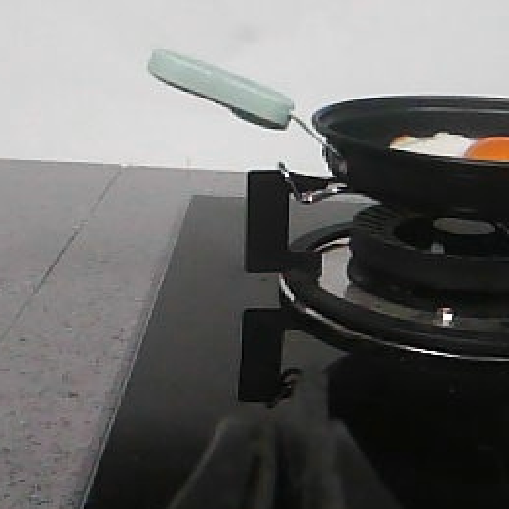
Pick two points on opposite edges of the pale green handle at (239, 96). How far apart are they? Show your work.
Real size: about 6.5 cm
Endpoints: (151, 55), (292, 120)
Apparent size = sqrt((292 - 151)^2 + (120 - 55)^2) = 155 px
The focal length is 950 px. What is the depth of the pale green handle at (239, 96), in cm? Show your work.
Distance from the camera = focal length * real size / apparent size = 950 * 6.5 / 155 = 39.8 cm
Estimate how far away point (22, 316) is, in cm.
43.8
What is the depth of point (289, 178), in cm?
43.8
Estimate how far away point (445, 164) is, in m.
0.37
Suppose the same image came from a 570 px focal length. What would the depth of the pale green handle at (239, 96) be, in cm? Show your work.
Distance from the camera = focal length * real size / apparent size = 570 * 6.5 / 155 = 23.9 cm
